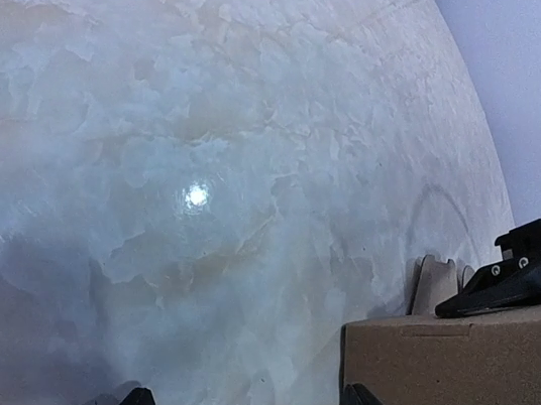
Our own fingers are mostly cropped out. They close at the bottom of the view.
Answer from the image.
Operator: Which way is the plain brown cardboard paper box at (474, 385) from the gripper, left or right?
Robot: Right
